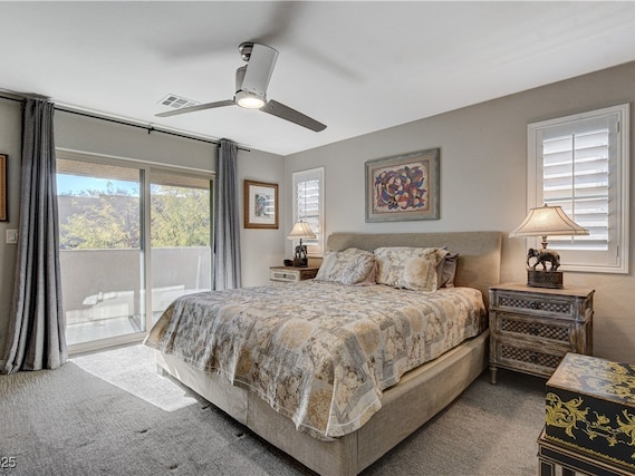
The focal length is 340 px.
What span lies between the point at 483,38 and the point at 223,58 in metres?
1.88

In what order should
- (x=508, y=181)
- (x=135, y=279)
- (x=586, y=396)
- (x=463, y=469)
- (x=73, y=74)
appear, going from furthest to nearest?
(x=135, y=279)
(x=508, y=181)
(x=73, y=74)
(x=463, y=469)
(x=586, y=396)

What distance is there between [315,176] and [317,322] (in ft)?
11.4

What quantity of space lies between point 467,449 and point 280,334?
128 centimetres

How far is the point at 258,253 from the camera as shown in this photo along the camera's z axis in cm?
520

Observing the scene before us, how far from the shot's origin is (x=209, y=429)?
2.17 meters

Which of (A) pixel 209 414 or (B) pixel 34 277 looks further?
(B) pixel 34 277

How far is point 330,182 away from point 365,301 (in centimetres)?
269

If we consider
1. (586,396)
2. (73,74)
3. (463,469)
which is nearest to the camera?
(586,396)

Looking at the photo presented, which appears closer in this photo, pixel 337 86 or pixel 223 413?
pixel 223 413

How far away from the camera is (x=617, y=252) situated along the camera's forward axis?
274 cm

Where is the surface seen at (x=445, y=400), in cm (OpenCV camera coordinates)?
(89, 113, 236)

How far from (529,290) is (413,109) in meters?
2.14

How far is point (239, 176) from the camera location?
16.4 feet

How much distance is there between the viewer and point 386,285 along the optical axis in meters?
3.35

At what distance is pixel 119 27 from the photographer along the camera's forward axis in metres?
2.19

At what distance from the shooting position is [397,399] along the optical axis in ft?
6.19

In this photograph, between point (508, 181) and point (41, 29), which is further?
point (508, 181)

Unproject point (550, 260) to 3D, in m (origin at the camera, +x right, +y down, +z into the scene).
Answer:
(1.88, 0.18, 2.77)

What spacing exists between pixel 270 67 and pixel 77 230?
2819 mm

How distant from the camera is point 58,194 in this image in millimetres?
3524

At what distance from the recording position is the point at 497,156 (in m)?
3.39

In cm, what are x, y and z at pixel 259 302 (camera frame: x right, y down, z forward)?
(-42, 47, 242)
